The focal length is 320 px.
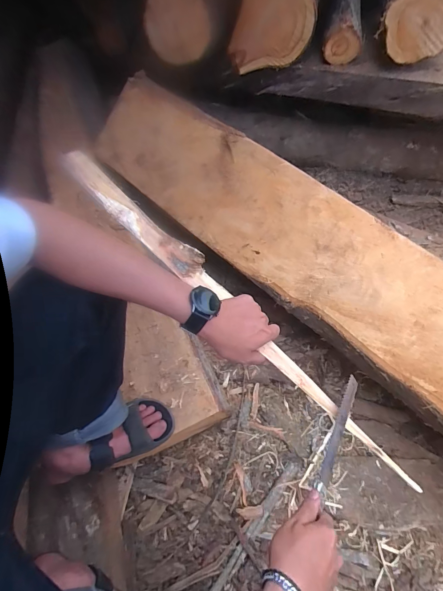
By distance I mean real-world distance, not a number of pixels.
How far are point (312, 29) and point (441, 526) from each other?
1345 millimetres

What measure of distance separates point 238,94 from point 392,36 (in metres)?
0.53

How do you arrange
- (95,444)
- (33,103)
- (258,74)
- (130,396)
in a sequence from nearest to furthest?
(95,444) < (130,396) < (258,74) < (33,103)

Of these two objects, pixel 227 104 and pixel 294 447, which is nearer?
pixel 294 447

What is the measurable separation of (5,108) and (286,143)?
3.708ft

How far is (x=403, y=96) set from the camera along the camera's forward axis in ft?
2.94

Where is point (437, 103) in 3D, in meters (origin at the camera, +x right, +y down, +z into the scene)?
(0.585, -0.519, 0.864)

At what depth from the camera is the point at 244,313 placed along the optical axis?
1.495 ft

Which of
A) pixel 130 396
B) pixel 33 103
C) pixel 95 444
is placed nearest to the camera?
pixel 95 444

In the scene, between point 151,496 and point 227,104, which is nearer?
point 151,496

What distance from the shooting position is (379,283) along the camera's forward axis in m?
0.68

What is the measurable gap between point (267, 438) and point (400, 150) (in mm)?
1104

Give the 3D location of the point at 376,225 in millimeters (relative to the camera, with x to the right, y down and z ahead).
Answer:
(334, -150, 688)

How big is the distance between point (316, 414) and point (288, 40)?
1081mm

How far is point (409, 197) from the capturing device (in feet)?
3.90

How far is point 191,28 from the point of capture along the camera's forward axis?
3.139ft

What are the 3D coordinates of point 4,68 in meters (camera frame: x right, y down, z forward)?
(-0.850, -0.887, 1.251)

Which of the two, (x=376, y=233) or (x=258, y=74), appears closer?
(x=376, y=233)

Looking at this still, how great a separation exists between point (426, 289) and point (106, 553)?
0.89 m

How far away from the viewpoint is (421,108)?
0.90 meters

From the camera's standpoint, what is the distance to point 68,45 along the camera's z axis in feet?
4.23

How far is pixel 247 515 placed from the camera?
30.15 inches

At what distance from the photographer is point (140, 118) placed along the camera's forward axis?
0.94 m
